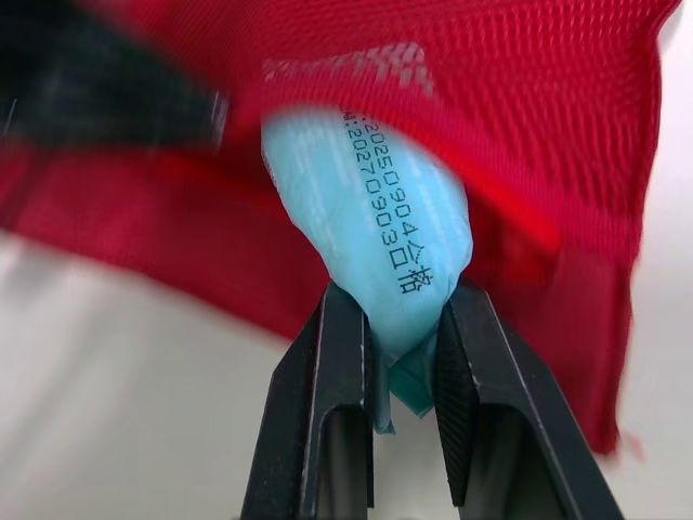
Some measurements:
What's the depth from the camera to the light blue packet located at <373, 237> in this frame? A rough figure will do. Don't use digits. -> Eight centimetres
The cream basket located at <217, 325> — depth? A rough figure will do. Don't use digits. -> Not in view
